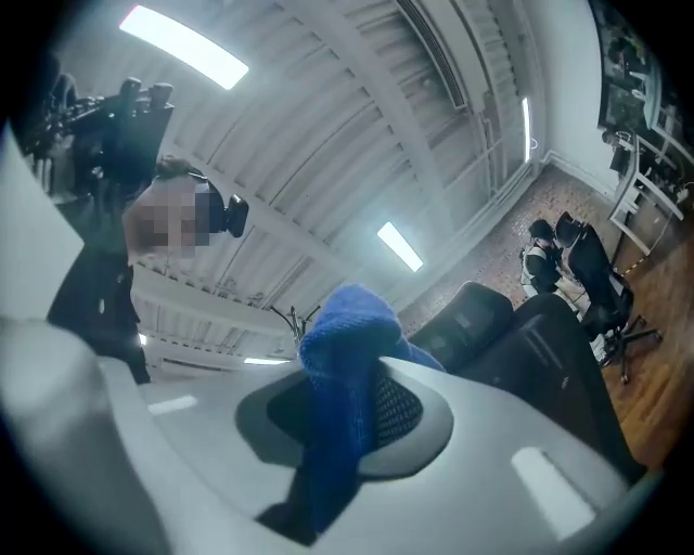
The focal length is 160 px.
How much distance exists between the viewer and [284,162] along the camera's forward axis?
1.30 m

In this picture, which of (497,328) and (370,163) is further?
(370,163)

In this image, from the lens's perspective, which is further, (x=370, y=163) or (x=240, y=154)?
(x=370, y=163)

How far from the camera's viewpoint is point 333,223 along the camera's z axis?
1.95 metres

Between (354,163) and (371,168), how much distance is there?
0.22 metres

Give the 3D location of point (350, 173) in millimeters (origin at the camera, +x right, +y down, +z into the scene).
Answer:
(20, -1081, 1601)

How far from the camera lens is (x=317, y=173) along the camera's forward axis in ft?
4.88

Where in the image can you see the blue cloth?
[350, 373]

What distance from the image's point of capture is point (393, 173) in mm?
1745

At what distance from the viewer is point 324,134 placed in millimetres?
1248

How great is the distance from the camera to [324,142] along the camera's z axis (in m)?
1.30

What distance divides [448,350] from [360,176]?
1.82 meters

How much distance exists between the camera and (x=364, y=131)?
52.39 inches

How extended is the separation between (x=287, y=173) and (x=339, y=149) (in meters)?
0.57

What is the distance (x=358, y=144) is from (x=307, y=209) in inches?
34.37

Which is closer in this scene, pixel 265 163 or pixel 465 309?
pixel 465 309

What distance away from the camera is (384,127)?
1.34 metres

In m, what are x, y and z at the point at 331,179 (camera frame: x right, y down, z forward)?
(-0.186, -1.000, 1.577)
